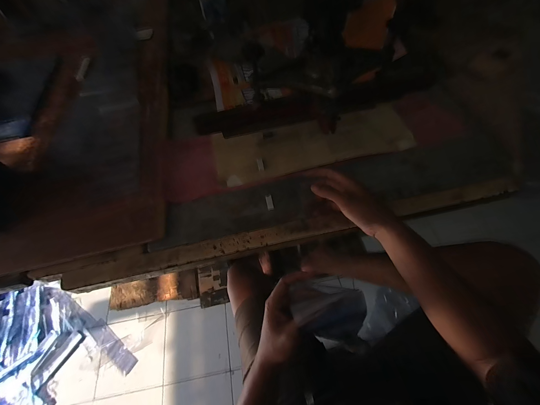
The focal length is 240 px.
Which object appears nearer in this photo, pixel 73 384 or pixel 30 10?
pixel 73 384

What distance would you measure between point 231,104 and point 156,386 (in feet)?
4.102

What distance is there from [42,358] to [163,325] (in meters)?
0.579

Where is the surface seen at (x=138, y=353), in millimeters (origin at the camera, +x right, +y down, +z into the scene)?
(-635, 732, 1170)

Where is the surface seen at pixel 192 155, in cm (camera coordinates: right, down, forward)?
(-17.8, -10.9, 55.9)

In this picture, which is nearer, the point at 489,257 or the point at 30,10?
the point at 489,257

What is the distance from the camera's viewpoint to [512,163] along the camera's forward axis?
0.508 metres

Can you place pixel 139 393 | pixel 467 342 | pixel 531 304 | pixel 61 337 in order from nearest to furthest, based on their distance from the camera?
pixel 467 342, pixel 531 304, pixel 139 393, pixel 61 337

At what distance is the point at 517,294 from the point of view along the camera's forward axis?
55.1cm

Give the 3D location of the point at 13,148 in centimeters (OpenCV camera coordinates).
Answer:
(-62.4, -13.1, 58.7)

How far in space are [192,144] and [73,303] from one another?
4.296ft

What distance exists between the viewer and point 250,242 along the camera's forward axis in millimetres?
448

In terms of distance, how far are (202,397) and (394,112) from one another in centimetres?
131.3

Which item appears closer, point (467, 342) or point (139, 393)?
point (467, 342)

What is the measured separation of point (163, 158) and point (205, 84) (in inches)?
10.74

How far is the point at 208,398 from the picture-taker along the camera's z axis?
1.048 m

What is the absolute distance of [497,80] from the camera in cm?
59.6

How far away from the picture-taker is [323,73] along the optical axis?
1.317ft

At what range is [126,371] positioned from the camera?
112.9 centimetres

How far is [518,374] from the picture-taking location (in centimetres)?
30.5

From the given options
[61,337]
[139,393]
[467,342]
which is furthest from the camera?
[61,337]

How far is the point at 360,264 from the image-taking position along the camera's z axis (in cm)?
78.2

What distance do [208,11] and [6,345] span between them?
1.728 m
